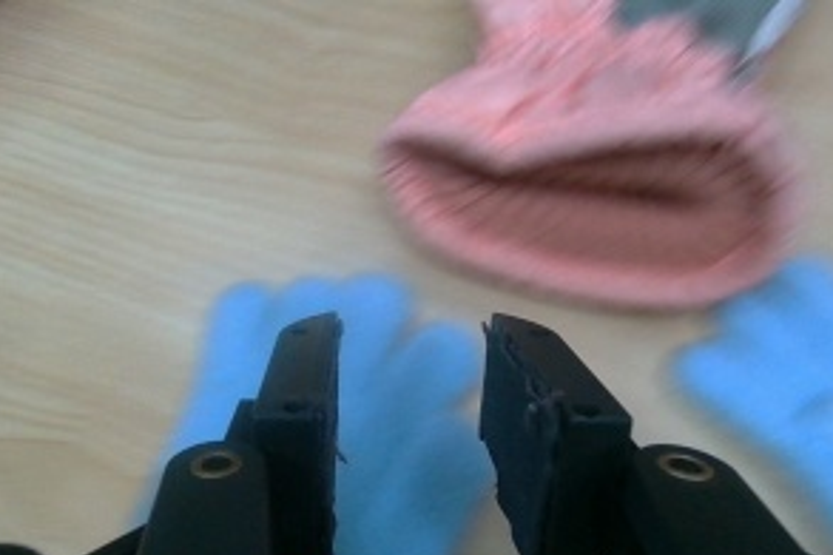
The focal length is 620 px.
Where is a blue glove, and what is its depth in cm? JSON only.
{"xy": [413, 476], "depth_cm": 14.2}
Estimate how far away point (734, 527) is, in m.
0.061
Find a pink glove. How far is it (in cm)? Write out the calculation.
Pixel: (589, 169)
Endpoints: (405, 111), (798, 190)
Size in the image = √((798 − 405)² + (190 − 111)²) = 401 px
Real size ≈ 8.8 cm
Depth = focal length × real size ÷ size in the image = 620 × 8.8 ÷ 401 = 13.6 cm
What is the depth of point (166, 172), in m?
0.210
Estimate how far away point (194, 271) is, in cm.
18.8
